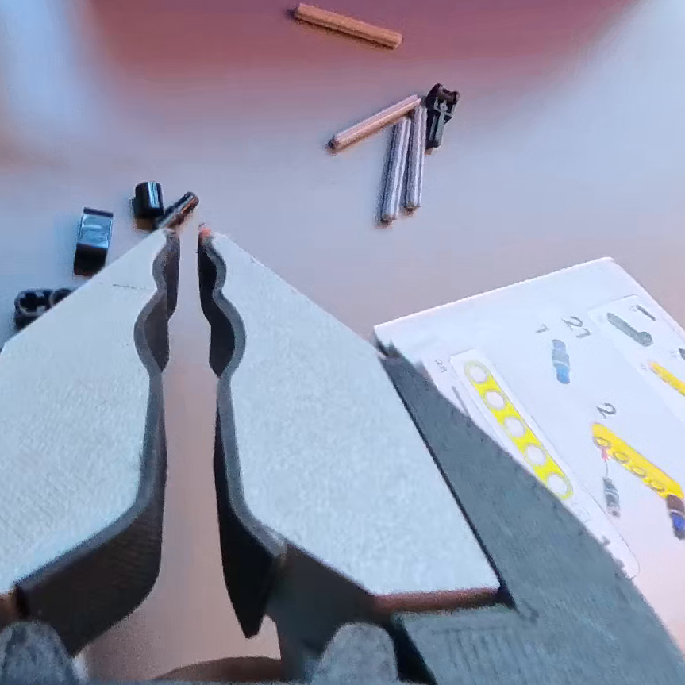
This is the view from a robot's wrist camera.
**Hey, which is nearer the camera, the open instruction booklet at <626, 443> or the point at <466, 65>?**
open instruction booklet at <626, 443>

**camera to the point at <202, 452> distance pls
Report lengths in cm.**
15.8

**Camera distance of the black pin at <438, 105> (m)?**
0.223

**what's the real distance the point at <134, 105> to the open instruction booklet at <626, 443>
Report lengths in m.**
0.164

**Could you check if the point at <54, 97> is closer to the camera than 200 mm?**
yes

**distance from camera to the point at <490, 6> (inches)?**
10.2

